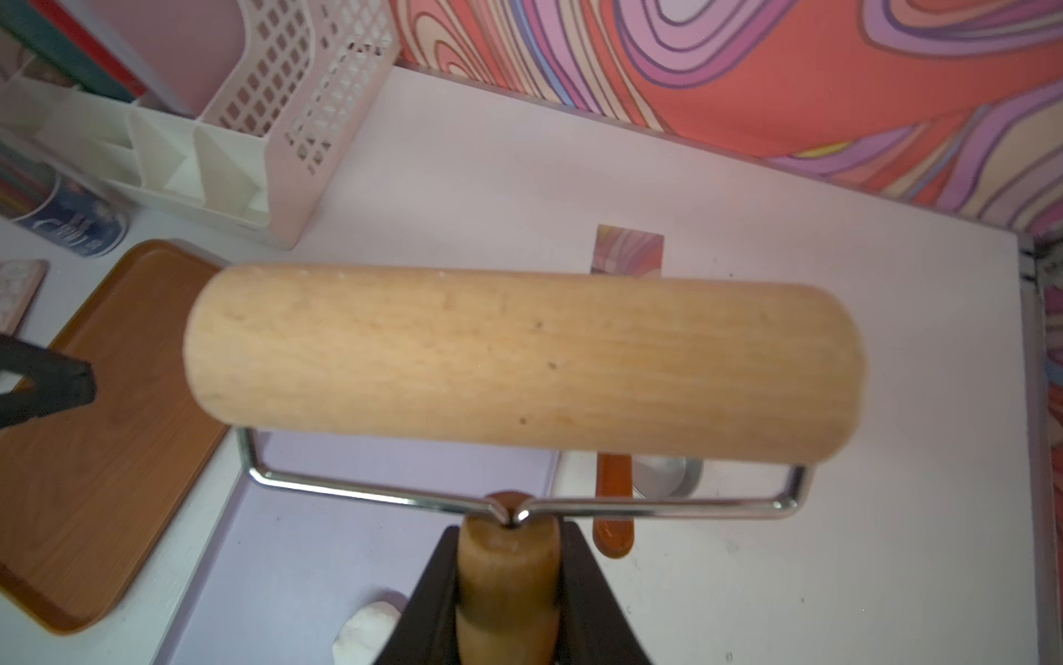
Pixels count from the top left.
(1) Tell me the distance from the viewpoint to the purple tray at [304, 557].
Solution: 12.5 inches.
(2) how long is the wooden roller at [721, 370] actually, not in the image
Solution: That's around 5.0 inches.
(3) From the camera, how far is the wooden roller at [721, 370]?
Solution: About 2.6 inches from the camera.
